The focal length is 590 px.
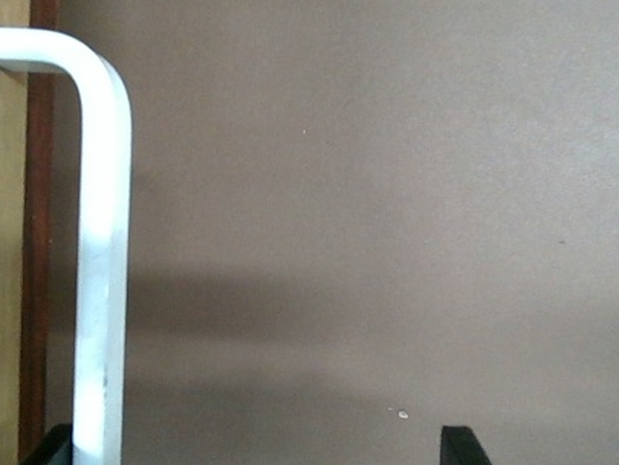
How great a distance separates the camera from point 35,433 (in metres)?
0.16

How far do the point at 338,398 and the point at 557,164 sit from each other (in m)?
0.14

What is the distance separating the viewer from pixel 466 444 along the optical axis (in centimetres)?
13.9

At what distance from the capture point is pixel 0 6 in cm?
13.9

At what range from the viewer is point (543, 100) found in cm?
26.3

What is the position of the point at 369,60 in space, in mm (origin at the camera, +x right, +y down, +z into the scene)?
(27, -79, 271)

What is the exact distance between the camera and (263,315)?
280 mm

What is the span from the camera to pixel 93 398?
0.430 ft

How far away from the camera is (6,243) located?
0.14m

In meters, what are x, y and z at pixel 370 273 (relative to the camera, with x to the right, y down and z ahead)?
(0.028, 0.019, 0.274)

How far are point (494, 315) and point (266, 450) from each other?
0.408 feet

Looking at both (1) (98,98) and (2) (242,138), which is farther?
(2) (242,138)

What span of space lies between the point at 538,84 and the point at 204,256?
17.2 centimetres

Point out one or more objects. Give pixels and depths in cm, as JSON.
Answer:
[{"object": "white handle bar", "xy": [100, 303], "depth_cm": 12.9}]

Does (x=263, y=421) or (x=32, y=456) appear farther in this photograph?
(x=263, y=421)

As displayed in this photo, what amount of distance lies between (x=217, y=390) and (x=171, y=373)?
2.4 cm

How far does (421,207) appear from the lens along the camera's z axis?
27.1 centimetres
